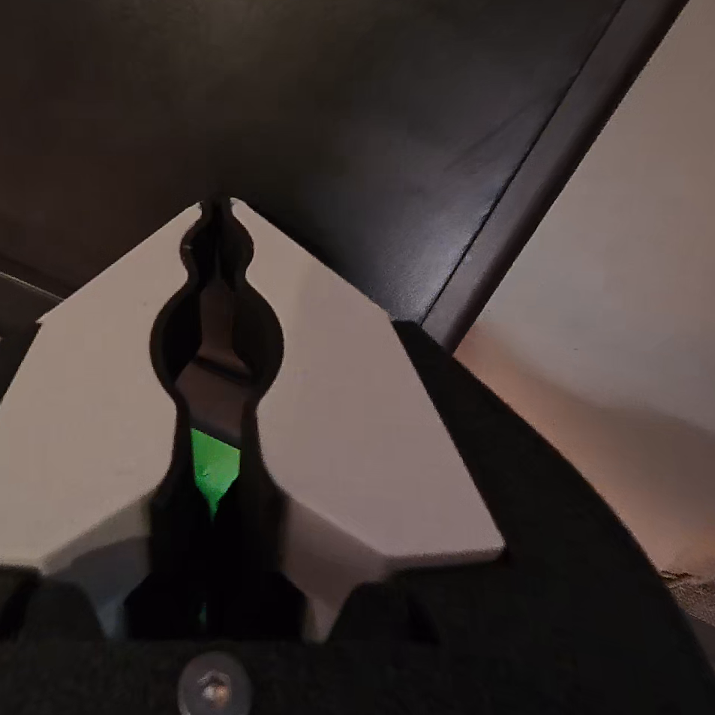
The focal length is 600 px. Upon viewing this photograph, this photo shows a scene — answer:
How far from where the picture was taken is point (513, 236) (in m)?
0.154

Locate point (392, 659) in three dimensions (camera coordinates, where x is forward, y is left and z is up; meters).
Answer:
(0.058, -0.002, -0.025)

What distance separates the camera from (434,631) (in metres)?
0.066

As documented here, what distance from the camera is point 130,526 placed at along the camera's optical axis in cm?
6.7

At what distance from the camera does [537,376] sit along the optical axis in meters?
0.426

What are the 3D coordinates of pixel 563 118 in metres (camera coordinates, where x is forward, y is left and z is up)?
(0.141, -0.044, 0.055)

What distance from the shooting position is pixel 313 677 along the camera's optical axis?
5.5cm

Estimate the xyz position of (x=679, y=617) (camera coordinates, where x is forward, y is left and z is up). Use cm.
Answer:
(7.2, -2.9, -2.4)

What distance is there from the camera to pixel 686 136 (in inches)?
14.14

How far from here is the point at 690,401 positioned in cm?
44.1

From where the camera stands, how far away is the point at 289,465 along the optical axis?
7.6cm

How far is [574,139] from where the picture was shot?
0.471ft
